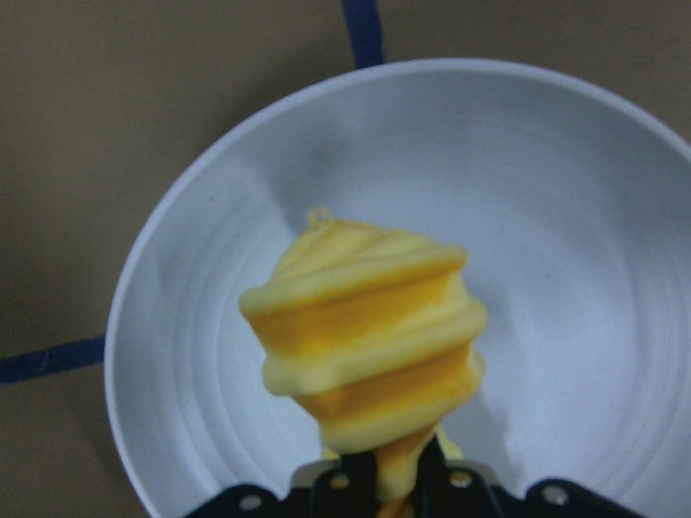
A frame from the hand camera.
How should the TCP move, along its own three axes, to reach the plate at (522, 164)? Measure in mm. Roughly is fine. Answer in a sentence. In the tool frame, the plate is offset from the fingertips by 42 millimeters to the right, 87 millimeters up and 4 millimeters forward.
